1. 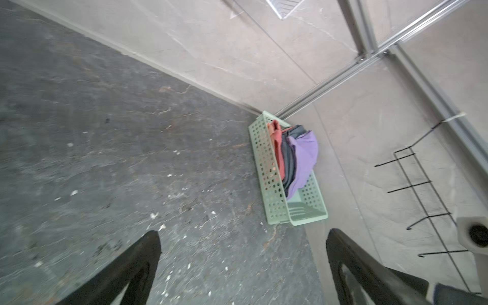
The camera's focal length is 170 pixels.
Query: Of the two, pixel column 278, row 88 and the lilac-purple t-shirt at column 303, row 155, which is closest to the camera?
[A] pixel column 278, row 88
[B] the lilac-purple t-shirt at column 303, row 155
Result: B
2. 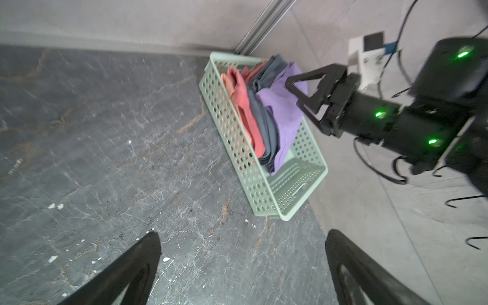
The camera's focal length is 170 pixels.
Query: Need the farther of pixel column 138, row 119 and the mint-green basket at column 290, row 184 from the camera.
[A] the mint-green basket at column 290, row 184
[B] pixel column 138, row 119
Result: A
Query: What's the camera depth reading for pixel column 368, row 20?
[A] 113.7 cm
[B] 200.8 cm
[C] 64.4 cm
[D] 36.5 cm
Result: D
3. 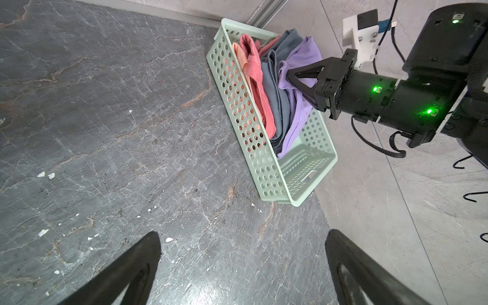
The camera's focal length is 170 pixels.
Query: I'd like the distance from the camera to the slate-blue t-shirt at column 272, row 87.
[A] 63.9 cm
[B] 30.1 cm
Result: B
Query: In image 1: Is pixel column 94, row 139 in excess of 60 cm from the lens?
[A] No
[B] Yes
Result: A
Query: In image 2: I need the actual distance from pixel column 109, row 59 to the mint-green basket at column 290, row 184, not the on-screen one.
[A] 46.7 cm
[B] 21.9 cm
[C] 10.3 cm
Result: A
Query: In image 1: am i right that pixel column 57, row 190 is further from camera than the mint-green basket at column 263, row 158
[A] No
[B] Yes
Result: A
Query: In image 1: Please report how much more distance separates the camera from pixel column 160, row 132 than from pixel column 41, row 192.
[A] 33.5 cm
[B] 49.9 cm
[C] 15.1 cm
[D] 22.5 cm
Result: C
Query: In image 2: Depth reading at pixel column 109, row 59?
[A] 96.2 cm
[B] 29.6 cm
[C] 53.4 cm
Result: B
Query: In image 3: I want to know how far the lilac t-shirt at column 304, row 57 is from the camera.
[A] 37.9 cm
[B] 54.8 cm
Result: A
